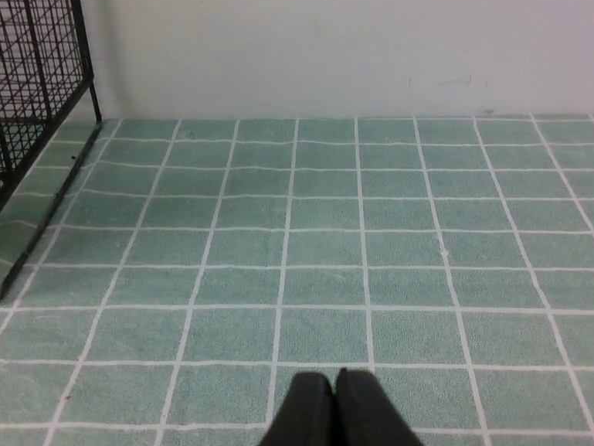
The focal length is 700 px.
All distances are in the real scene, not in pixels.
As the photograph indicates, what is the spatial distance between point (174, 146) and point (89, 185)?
76 millimetres

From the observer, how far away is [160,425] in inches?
12.48

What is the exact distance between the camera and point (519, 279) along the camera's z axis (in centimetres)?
39.7

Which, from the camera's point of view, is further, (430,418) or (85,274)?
(85,274)

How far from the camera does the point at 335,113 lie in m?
0.59

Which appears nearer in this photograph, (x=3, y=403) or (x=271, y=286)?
(x=3, y=403)

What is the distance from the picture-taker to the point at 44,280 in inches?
16.08

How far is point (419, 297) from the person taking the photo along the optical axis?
0.39m

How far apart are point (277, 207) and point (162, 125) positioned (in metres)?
0.16

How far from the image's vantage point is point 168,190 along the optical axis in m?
0.49

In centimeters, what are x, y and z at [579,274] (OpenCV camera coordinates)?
(16.2, 3.0, 39.9)

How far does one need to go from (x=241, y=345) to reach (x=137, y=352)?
5.2cm

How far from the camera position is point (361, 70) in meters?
0.56

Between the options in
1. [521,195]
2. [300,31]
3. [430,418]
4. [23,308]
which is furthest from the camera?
[300,31]

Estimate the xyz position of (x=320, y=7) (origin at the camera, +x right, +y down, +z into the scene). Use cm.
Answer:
(1.8, -16.3, 53.7)

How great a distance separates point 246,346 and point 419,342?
0.09m

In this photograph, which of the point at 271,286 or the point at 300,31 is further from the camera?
the point at 300,31

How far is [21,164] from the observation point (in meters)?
0.43

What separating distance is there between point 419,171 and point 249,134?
14.2 cm

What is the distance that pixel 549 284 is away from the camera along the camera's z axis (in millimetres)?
392

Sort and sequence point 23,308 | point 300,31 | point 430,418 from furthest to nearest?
point 300,31, point 23,308, point 430,418

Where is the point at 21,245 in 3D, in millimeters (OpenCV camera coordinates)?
(-170, 14, 436)

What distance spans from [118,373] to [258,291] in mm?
90
